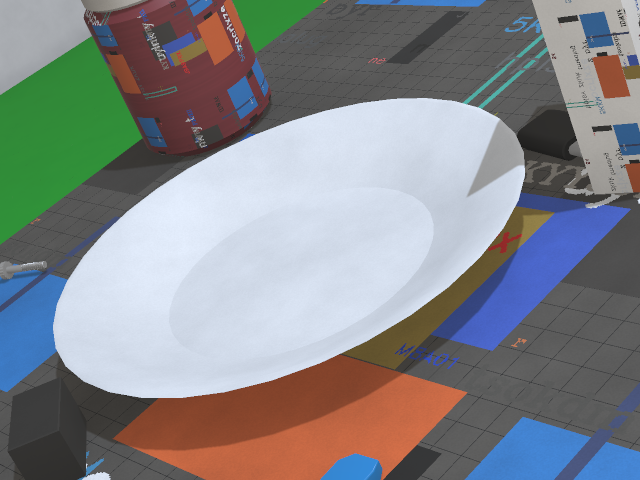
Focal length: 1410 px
Identify the one closer to the camera: the block located at [48, 433] or the bolt located at [11, 269].
The block.
How far is point [266, 449] away from the plate located at [289, 248]?
0.142 m.
Give the 3D distance separating the block located at [48, 433] and the plug located at [551, 135].
0.263 m.
Report the depth value at point [277, 157].
0.723 m.
In this picture, how far from the camera is point [266, 449]?
0.547 m.
please estimate depth for the plug located at [551, 135]
0.650 m.
Under 0.5 m from the camera, the plate located at [289, 248]? Answer yes or no.
No.
Camera-to-point [178, 106] range?
0.784 m.
